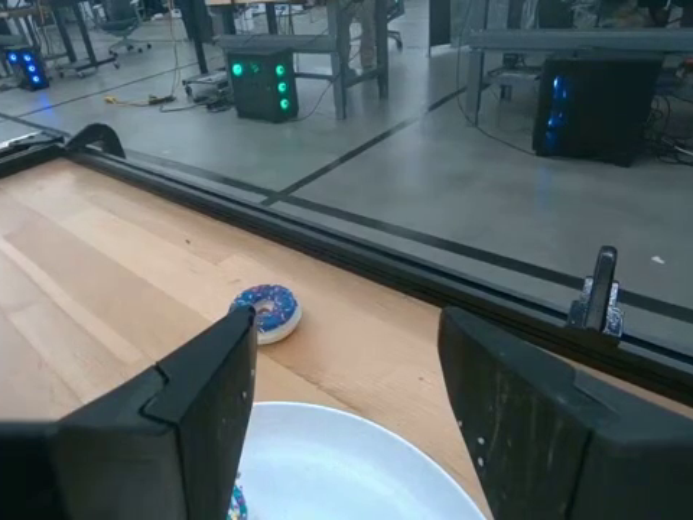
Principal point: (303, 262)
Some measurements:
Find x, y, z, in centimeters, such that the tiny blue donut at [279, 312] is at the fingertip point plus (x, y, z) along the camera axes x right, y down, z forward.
[-2.6, 1.7, 19.6]
